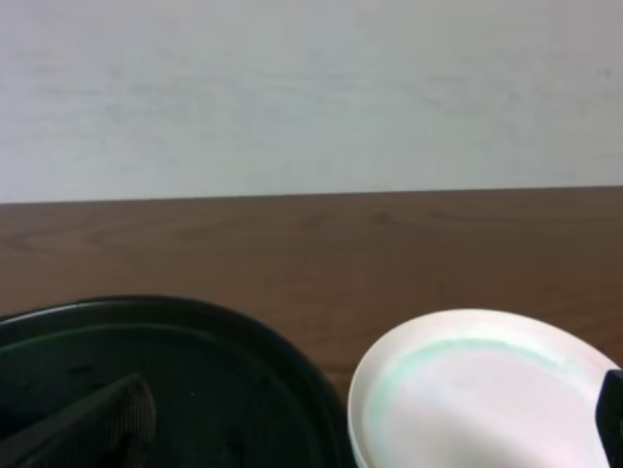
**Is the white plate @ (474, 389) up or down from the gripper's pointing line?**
down

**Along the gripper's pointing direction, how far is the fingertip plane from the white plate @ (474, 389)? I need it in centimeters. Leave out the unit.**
17.7

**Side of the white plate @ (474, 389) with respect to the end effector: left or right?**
right

